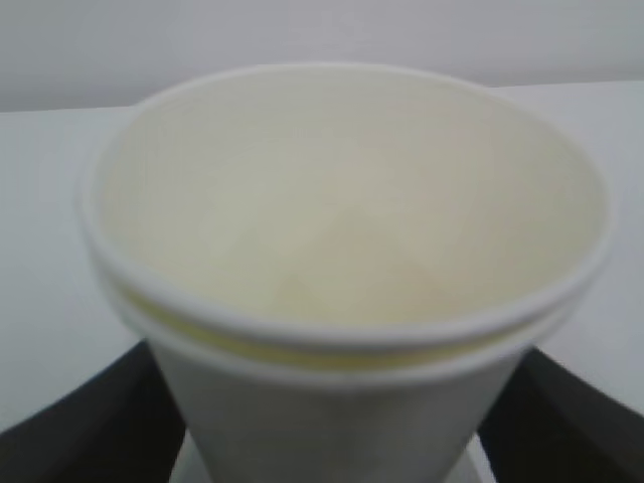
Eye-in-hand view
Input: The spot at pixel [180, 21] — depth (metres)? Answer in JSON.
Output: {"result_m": 0.290}
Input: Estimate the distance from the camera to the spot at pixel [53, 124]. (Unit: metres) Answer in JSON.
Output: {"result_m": 0.274}
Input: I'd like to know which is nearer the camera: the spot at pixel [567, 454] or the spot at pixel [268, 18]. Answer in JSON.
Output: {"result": "spot at pixel [567, 454]"}
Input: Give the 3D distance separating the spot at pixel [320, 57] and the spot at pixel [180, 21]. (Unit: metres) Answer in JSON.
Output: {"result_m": 0.087}
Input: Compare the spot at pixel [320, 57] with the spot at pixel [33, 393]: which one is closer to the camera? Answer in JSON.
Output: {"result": "spot at pixel [33, 393]"}
